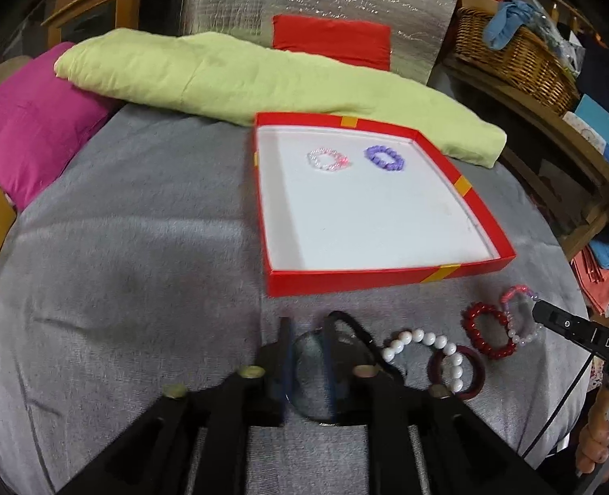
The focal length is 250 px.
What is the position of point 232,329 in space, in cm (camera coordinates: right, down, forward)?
(-4.6, 5.2, 14.8)

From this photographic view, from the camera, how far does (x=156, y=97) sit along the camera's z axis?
26.7cm

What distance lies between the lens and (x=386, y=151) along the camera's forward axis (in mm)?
320

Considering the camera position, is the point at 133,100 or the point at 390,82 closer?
the point at 133,100

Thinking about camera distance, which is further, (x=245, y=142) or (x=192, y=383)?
(x=245, y=142)

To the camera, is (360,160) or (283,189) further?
(360,160)

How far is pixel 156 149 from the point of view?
10.47 inches

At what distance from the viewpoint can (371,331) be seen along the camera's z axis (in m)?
0.160

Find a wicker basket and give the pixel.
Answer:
(515,60)

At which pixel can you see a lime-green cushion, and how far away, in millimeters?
(224, 81), 279 millimeters

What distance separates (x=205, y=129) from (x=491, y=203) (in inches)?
18.49

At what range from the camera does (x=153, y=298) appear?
5.88 inches

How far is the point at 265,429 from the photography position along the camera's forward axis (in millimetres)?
111

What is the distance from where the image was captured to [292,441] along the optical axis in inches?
4.31

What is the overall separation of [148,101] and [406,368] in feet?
1.473

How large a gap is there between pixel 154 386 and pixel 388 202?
0.260 m

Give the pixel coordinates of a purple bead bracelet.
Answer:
(384, 157)

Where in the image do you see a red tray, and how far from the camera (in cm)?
[386,275], 16.5 cm

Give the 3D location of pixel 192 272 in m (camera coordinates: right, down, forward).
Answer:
(-0.083, 0.017, 0.170)

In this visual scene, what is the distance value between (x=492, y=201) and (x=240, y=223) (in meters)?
0.410

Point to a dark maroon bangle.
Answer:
(477, 373)

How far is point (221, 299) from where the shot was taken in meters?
0.160

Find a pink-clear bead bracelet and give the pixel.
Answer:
(328,160)
